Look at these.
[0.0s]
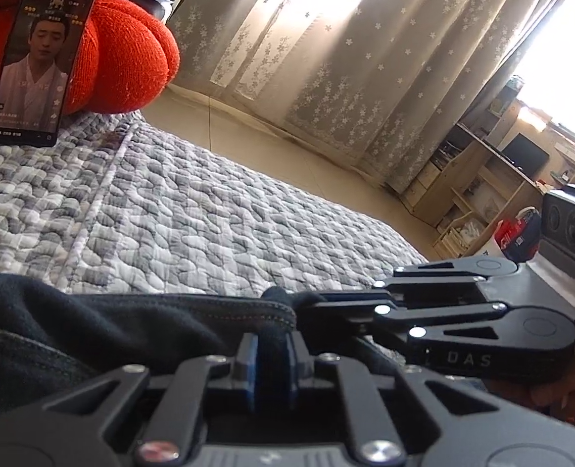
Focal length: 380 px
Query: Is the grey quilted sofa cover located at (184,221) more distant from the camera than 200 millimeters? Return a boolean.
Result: True
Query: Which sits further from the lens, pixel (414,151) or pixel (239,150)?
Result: Pixel (414,151) is deeper.
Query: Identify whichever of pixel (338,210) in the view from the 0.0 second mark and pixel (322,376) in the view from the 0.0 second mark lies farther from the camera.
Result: Pixel (338,210) in the view from the 0.0 second mark is farther.
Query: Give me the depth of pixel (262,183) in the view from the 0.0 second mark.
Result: Looks like 492 millimeters.
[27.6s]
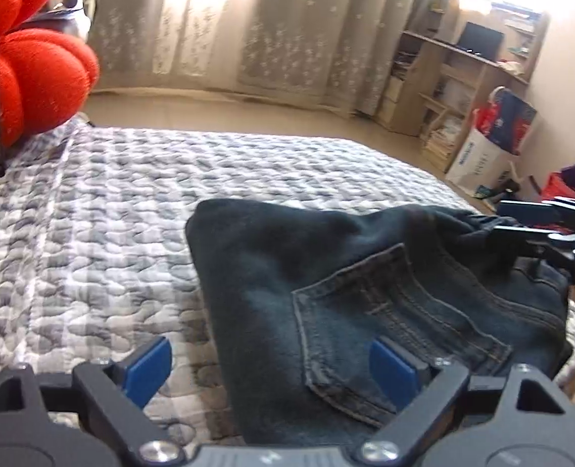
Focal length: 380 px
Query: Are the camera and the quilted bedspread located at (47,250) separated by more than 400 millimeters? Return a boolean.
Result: False
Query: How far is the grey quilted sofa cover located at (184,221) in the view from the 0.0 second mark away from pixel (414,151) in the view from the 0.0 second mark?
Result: That's roughly 2327 millimeters.
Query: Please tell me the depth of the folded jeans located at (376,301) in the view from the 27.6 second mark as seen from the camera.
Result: Somewhere near 211 millimeters.
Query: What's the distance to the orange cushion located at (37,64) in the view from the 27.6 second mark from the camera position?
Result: Somewhere near 349 millimeters.
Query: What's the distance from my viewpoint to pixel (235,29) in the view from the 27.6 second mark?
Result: Close to 1855 millimeters.
